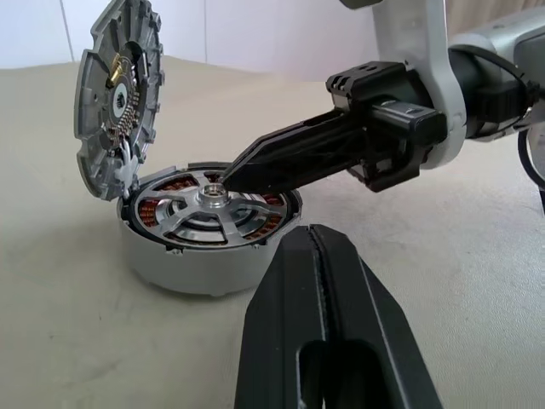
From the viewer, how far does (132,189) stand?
0.175 m

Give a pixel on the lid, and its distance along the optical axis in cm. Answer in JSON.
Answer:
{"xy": [115, 98], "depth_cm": 14.1}

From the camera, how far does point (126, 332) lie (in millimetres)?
138

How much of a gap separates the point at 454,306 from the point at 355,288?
0.130m

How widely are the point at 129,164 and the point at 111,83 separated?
0.147ft

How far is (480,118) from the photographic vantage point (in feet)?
0.528

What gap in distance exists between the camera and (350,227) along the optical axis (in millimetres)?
221

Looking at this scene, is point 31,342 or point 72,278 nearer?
point 31,342

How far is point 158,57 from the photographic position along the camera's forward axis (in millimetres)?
176

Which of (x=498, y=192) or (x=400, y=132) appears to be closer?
(x=400, y=132)

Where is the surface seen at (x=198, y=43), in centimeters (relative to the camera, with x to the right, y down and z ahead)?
(-20.9, -44.7, 90.4)

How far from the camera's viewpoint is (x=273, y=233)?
15.5 cm

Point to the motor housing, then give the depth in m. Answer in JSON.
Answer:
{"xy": [186, 269], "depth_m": 0.142}

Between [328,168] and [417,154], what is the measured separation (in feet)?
0.140

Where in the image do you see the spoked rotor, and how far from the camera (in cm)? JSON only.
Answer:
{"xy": [183, 223], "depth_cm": 16.0}

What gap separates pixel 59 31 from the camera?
61.2cm

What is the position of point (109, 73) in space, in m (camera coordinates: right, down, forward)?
(-0.065, -0.052, 0.129)

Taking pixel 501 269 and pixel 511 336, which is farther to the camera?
pixel 501 269

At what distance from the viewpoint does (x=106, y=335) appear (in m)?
0.136

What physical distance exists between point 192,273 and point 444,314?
122 mm
